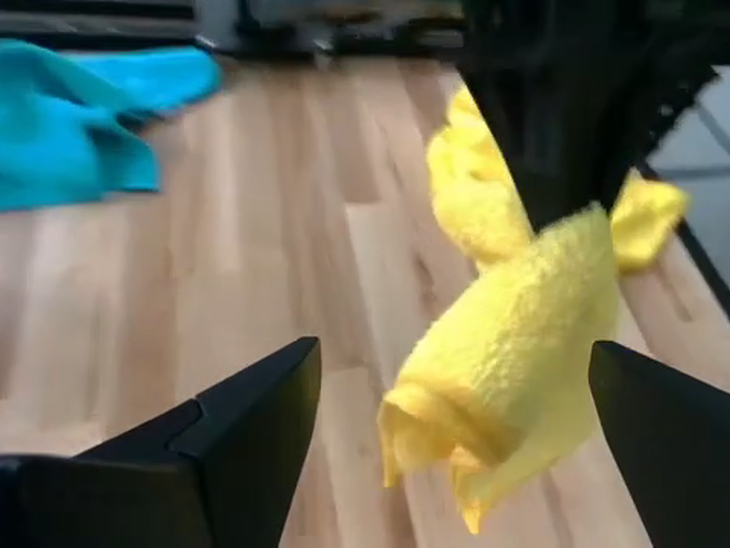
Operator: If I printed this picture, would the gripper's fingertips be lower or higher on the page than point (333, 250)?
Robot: lower
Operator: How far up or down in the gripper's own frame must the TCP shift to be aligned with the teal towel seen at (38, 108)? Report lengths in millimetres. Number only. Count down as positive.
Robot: -50
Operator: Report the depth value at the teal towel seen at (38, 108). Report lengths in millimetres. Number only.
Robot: 372
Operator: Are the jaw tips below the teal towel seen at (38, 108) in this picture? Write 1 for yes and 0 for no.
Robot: 1
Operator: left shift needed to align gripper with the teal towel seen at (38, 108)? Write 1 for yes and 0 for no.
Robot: 1
